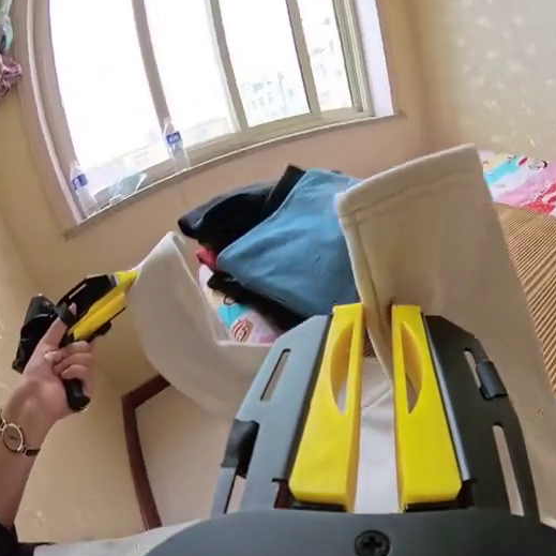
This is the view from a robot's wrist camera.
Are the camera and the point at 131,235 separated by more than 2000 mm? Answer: nope
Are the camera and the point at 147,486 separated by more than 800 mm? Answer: yep
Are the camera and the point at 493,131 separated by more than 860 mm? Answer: yep
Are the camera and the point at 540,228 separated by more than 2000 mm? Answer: nope
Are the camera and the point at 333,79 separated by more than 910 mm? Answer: yep
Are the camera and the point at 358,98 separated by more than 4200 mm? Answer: nope
